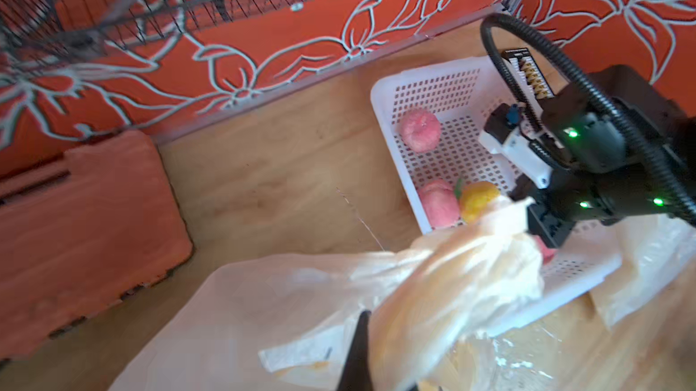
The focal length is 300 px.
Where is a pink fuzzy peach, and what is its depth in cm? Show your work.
Pixel: (418, 125)
Opposite edges: (400, 130), (441, 130)
Apparent span = 441 − 400 = 41 px
True span ≈ 6.6 cm
Depth = focal length × true span ÷ apparent span = 300 × 6.6 ÷ 41 = 48.3 cm
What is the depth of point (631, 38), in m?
0.622
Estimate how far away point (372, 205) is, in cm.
48.1
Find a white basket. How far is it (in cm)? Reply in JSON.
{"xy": [460, 88], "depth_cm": 53.3}
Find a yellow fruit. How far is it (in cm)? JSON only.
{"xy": [477, 192], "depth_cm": 44.9}
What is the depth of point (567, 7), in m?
0.699
